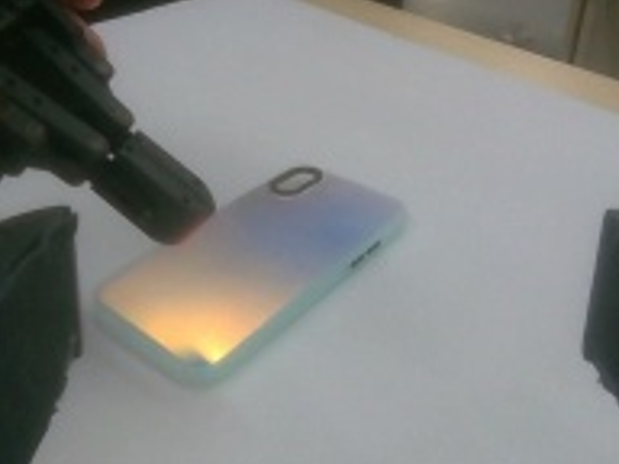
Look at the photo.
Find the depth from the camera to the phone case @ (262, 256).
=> 33.3 centimeters.
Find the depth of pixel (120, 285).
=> 31.5 centimeters.
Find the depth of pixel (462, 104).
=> 46.9 centimeters.
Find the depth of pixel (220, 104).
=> 46.4 centimeters.
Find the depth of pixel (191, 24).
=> 58.6 centimeters.
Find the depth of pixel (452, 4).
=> 253.9 centimeters.
